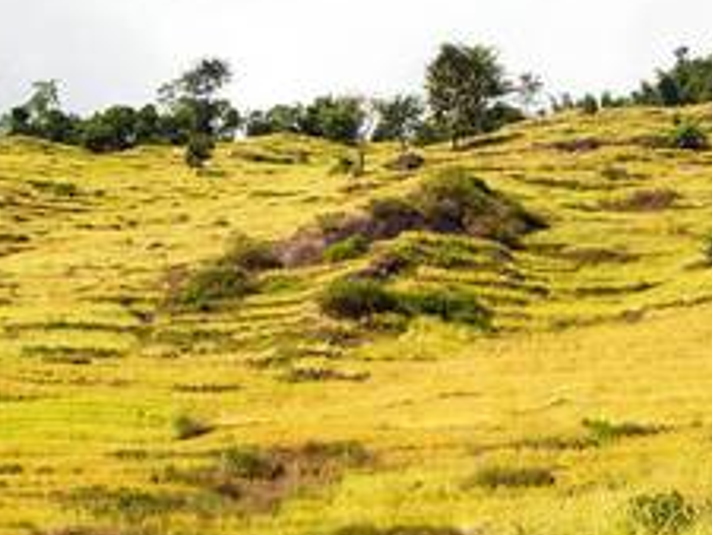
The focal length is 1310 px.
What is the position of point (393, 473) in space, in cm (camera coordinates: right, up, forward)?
(116, -639, 4072)

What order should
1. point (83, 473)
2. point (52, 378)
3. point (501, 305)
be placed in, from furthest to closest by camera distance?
point (501, 305), point (52, 378), point (83, 473)

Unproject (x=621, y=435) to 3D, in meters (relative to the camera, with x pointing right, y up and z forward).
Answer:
(8.47, -5.41, 42.84)

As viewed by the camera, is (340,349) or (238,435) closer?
(238,435)

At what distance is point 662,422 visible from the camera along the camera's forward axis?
43.8m

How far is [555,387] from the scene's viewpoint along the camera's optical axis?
54.0m

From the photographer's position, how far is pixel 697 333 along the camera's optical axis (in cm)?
6377

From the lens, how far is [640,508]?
71.0ft

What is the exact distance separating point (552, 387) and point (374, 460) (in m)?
13.3

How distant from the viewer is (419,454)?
141 feet

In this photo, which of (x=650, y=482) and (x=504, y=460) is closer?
(x=650, y=482)

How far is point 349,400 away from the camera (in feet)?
191

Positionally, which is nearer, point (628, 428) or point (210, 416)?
point (628, 428)

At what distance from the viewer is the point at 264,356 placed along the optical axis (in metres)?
69.8

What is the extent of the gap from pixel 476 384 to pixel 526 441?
14302 mm

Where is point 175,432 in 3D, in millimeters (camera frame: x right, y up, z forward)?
(-7073, -6452, 50875)

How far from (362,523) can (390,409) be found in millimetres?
18350

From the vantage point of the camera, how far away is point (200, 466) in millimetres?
42628

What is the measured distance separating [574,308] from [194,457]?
131 feet

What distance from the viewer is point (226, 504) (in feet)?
127

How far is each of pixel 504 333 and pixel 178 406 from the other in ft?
77.9

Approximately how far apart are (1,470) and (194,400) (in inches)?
636

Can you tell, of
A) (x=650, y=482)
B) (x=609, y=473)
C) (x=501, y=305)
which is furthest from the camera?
(x=501, y=305)
